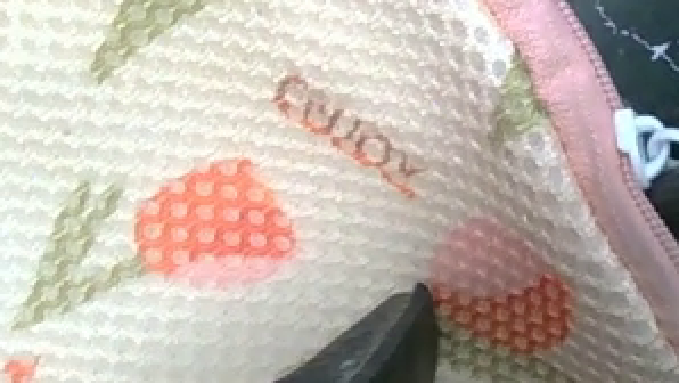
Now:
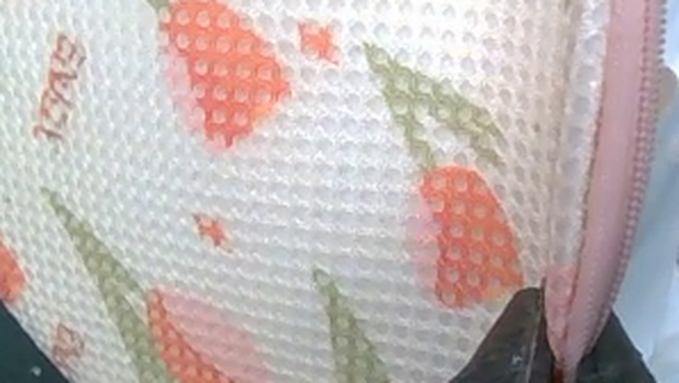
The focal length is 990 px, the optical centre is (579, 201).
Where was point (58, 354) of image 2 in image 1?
out of view
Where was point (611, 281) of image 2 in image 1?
moved
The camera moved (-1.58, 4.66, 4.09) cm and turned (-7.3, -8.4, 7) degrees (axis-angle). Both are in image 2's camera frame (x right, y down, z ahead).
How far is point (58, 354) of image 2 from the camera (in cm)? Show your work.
Match in image 1: out of view, so can't triangulate
Estimated depth ≈ 19.0 cm
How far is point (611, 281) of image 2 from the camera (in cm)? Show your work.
Match in image 1: it moved, so can't triangulate
Estimated depth ≈ 12.7 cm
